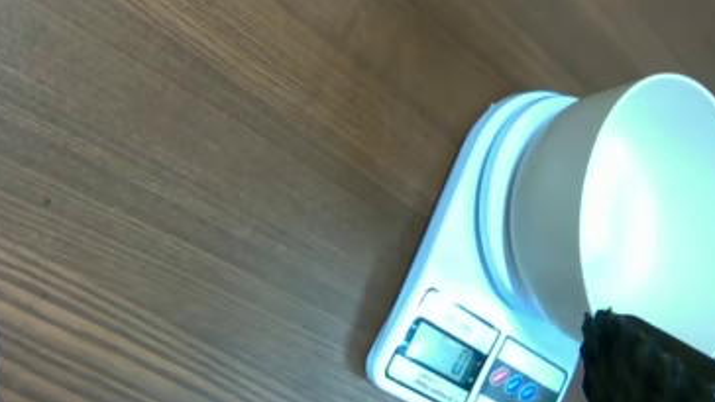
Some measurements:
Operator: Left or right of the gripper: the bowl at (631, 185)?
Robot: The bowl at (631, 185) is positioned to the gripper's right.
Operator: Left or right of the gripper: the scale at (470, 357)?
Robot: The scale at (470, 357) is positioned to the gripper's right.
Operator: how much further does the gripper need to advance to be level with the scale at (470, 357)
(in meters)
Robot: The fingertips would draw level with the scale at (470, 357) after a forward move of 0.204 meters.
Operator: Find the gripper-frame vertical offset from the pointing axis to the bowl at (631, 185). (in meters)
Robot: The gripper's vertical error to the bowl at (631, 185), expressed in its own frame, is 0.154 meters down.
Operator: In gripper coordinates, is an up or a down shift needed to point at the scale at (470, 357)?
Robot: In the gripper's own frame, pointing straight at the scale at (470, 357) requires the gripper to move down.
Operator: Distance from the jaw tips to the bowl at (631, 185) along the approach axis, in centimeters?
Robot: For the fingertips to be even with the bowl at (631, 185), the arm must advance 28.6 centimeters.
